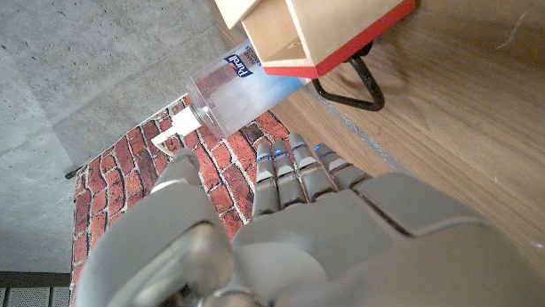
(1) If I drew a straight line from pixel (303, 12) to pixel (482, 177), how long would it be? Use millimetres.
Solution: 202 millimetres
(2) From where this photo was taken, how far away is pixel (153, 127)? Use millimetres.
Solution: 845 millimetres
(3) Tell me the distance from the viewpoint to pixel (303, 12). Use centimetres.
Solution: 12.1 centimetres
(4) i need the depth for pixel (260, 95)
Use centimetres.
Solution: 27.3 centimetres
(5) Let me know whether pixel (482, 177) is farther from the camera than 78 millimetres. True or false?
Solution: True
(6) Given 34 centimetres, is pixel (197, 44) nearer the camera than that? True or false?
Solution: False
